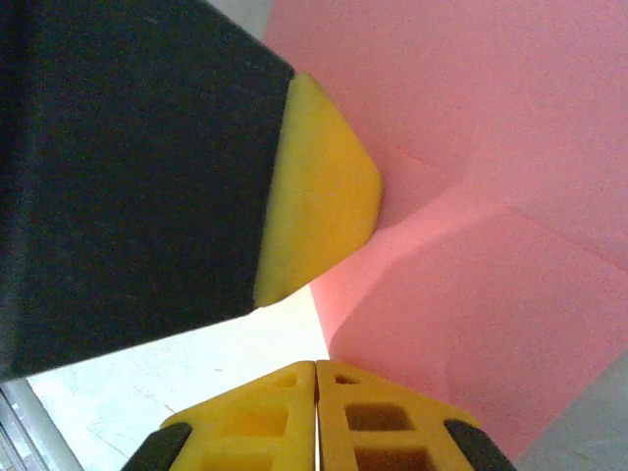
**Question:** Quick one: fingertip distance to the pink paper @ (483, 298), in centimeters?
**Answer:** ~4.3 centimeters.

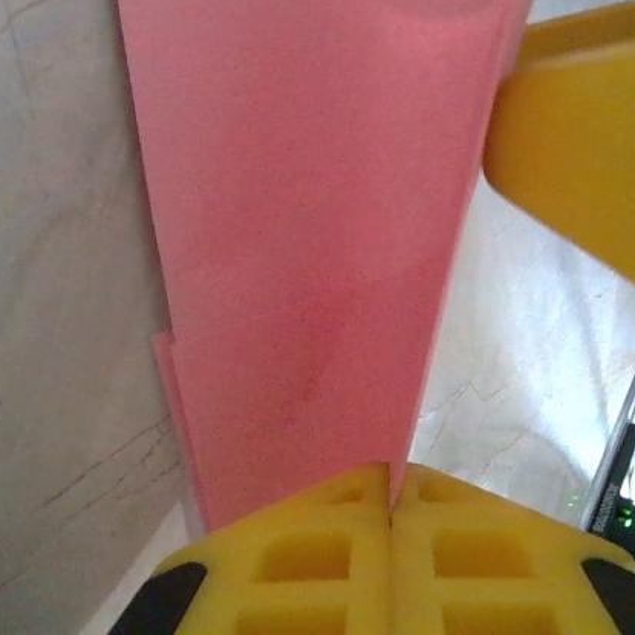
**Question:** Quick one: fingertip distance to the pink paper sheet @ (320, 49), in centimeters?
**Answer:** ~6.8 centimeters.

